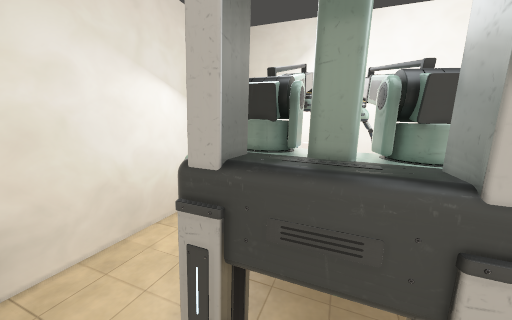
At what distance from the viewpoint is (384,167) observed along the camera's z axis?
0.30 metres

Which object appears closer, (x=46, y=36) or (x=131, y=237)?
(x=46, y=36)

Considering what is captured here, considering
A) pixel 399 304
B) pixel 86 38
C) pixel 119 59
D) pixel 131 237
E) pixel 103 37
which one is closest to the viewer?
pixel 399 304

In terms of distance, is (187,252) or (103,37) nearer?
(187,252)

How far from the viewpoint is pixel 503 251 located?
0.20m

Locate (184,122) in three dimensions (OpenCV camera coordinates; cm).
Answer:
(-83.2, -43.6, 250.4)

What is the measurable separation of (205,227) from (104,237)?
75.31 inches

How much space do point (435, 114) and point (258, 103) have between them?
1.091ft

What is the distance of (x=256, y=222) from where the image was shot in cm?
29.6

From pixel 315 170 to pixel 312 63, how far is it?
2.92m

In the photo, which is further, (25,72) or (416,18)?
(416,18)

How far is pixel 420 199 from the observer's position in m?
0.22

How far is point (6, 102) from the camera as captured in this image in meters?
1.17

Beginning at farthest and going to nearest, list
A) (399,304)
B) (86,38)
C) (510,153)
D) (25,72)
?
1. (86,38)
2. (25,72)
3. (399,304)
4. (510,153)

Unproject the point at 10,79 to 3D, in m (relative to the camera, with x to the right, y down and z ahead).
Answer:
(-1.345, -0.441, 1.180)

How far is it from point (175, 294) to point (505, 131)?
1586mm

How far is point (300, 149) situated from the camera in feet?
1.92

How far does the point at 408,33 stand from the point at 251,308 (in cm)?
307.9

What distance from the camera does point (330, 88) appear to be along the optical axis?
1.122ft

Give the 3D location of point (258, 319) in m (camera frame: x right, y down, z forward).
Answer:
(0.014, 0.868, 1.171)

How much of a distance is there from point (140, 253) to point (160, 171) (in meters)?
0.81

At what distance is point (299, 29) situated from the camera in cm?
281.5

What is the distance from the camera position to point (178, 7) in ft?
7.41
